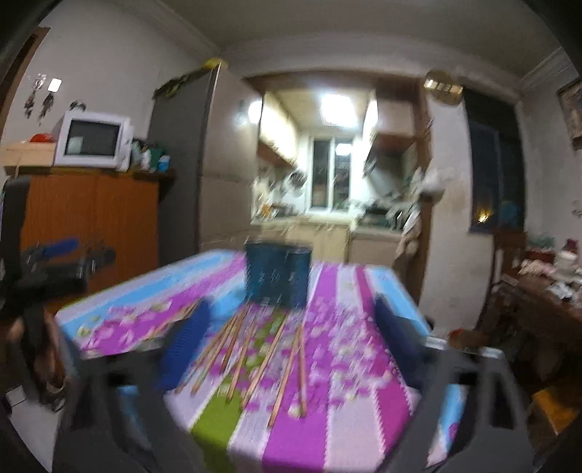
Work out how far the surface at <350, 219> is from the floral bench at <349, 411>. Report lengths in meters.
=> That's roughly 3.339 m.
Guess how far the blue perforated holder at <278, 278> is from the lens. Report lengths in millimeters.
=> Its depth is about 457 mm.
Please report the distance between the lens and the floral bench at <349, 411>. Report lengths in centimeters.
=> Its depth is about 19.9 cm.
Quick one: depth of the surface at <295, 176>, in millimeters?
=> 3738 mm from the camera.
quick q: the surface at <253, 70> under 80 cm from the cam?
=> No.
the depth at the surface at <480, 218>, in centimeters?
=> 131.0 cm from the camera.
